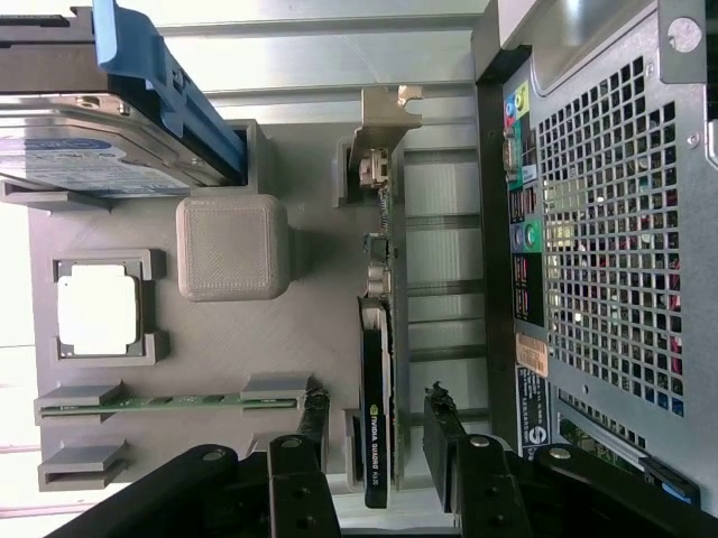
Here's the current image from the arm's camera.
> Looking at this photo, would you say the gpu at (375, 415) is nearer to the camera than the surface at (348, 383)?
Yes.
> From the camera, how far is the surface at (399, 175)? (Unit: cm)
About 25.7 cm.
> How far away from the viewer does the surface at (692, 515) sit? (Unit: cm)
About 7.6 cm.
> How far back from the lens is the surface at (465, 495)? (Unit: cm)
About 8.2 cm.
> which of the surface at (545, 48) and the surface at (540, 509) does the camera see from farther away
The surface at (545, 48).
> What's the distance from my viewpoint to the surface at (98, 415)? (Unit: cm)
About 23.2 cm.
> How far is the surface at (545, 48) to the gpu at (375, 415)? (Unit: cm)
About 18.5 cm.
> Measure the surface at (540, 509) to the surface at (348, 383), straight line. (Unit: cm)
About 17.6 cm.
